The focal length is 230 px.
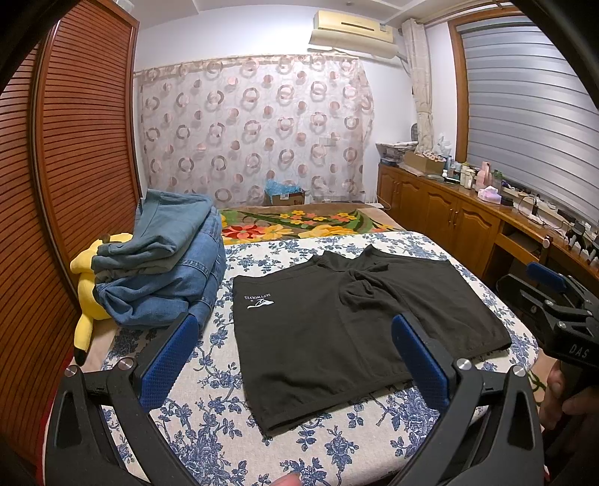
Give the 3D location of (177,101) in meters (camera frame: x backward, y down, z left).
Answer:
(-1.582, -1.377, 1.067)

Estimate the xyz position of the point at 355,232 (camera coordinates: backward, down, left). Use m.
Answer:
(-1.209, -0.106, -0.320)

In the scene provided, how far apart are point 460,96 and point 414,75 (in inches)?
21.16

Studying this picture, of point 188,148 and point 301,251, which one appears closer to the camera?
point 301,251

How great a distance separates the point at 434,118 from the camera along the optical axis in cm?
165.8

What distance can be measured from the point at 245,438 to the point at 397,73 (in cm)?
277.0

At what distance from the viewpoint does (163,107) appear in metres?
1.58

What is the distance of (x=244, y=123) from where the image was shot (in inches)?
71.25

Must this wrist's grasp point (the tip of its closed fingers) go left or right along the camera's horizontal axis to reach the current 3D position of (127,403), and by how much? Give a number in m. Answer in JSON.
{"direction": "left", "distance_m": 0.049}

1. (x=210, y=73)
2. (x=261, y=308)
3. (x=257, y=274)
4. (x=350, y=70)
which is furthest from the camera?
(x=350, y=70)

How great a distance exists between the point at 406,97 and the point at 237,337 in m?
2.63

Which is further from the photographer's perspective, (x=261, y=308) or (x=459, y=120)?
(x=459, y=120)

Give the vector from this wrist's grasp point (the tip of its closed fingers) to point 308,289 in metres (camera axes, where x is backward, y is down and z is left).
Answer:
(-0.240, 0.026, -0.022)

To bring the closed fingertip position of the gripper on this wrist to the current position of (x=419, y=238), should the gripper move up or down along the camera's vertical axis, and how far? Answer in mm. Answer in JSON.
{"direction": "up", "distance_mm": 72}

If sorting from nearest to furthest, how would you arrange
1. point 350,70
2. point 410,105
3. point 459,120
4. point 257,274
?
point 257,274
point 459,120
point 350,70
point 410,105

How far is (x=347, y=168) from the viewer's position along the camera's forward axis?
2122 millimetres

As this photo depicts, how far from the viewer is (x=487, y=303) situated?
316mm

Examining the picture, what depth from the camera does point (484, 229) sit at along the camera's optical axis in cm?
105.4

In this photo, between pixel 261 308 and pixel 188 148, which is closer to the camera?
pixel 261 308

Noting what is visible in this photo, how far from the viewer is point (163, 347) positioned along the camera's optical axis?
0.08 metres

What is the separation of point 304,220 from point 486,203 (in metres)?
1.20

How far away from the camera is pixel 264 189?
2114 mm

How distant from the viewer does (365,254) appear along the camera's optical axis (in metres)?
0.45

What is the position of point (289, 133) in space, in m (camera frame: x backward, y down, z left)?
(-1.914, -1.080, 0.049)

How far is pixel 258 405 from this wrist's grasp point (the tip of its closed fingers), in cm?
14.4

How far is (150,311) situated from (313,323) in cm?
21.4

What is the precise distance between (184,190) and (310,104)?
1431 millimetres
